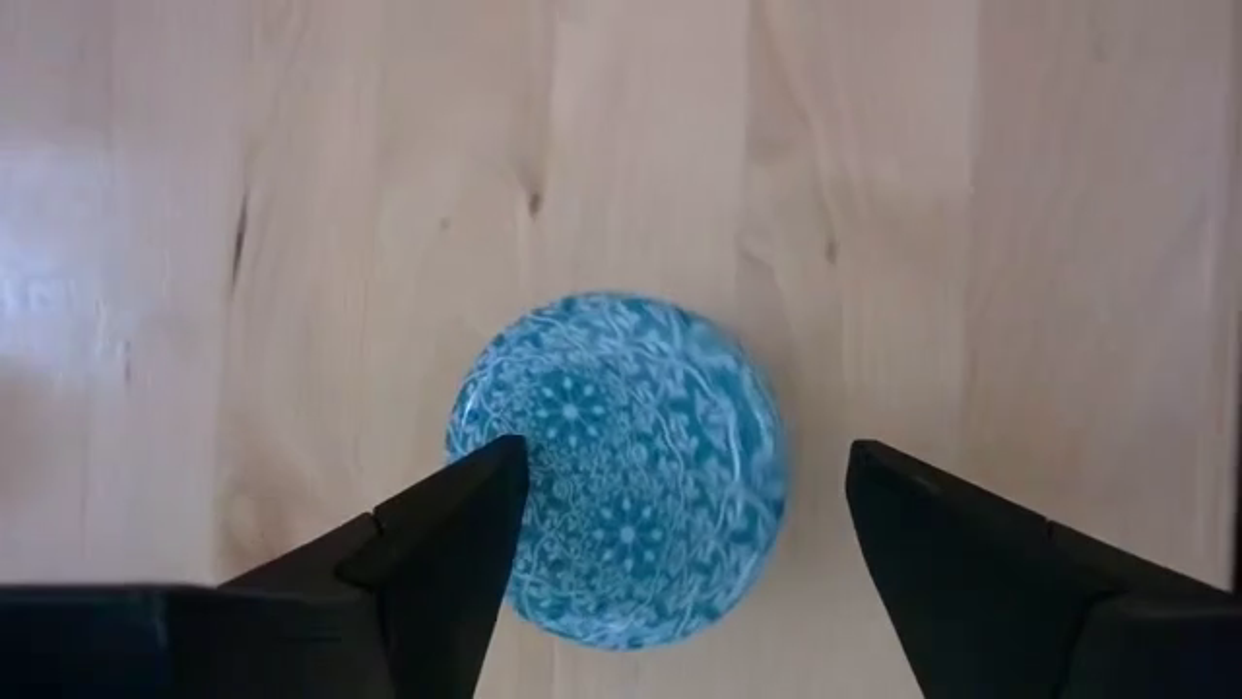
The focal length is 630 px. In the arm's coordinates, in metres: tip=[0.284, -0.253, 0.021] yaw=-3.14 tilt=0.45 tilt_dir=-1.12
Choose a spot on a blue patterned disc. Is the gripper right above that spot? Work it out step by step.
Blue patterned disc: pixel (610, 377)
Spot straight below the gripper: (684, 466)
Gap right in the image ≈ -0.013 m
Gap up in the image ≈ 0.015 m
Image right, in the arm's axes = (cos(yaw), sin(yaw)) = (cos(-3.14), sin(-3.14)) = (-1.000, -0.002)
Image up, in the arm's axes = (-sin(yaw), cos(yaw)) = (0.002, -1.000)
Move = gap right × image right + gap up × image up = -0.013 × (-1.000, -0.002) + 0.015 × (0.002, -1.000) = (0.013, -0.015) m
Target = tip + move = (0.284, -0.253) + (0.013, -0.015) = (0.297, -0.268) m
Length of the move = √(0.013² + (-0.015)²) = 0.01985 m
Lined up (within 0.02 m)? 0.01985 < 0.02, so yes
